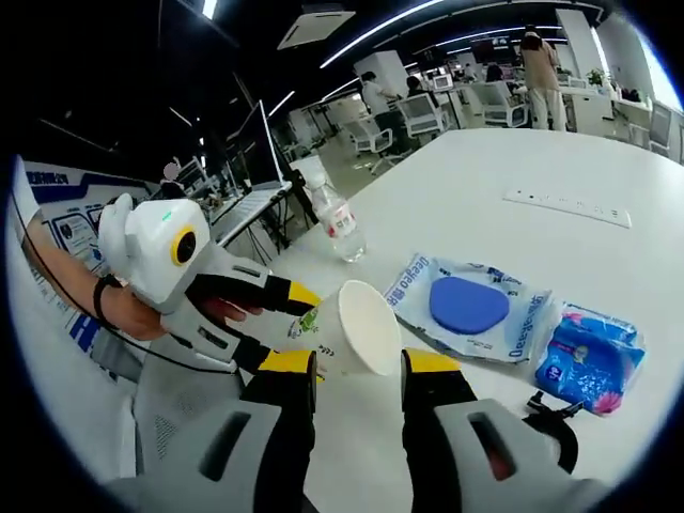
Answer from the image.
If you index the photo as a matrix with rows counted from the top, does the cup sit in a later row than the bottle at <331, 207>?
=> yes
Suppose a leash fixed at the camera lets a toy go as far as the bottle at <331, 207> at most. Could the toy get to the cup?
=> yes
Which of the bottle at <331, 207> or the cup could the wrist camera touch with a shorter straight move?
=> the cup
